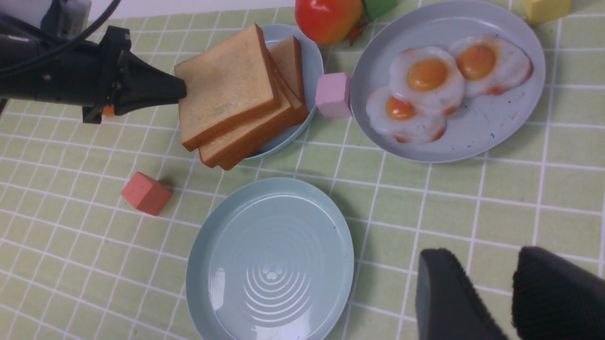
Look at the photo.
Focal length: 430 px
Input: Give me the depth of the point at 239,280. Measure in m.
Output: 0.460 m
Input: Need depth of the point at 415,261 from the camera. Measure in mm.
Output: 399 mm
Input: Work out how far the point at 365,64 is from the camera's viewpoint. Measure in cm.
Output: 48.3 cm
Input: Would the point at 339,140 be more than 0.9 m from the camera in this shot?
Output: nope
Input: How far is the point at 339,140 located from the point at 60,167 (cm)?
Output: 44.8 cm
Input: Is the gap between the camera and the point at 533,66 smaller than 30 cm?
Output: nope
